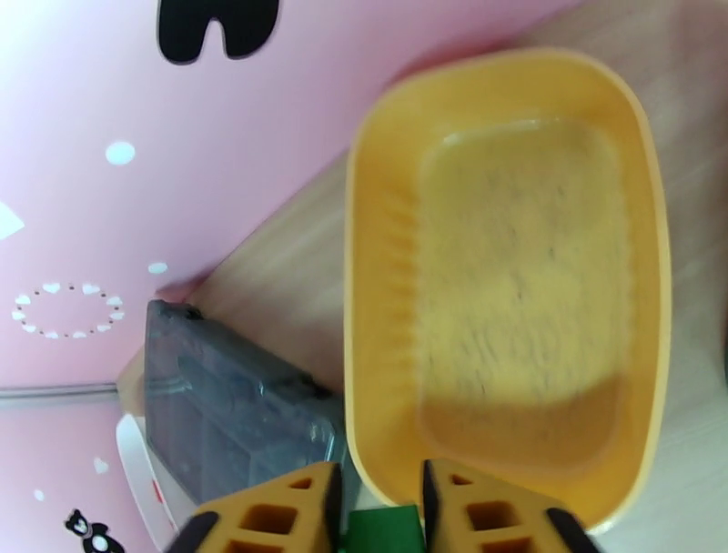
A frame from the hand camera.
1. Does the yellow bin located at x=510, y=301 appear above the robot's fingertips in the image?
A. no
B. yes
B
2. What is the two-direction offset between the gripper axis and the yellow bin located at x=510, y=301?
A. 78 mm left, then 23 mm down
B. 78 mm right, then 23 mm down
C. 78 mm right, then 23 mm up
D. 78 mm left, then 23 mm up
B
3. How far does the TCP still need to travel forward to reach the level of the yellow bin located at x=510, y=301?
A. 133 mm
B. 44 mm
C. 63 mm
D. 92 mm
A
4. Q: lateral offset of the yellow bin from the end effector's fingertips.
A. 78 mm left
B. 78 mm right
B
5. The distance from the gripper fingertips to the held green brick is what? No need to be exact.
18 mm
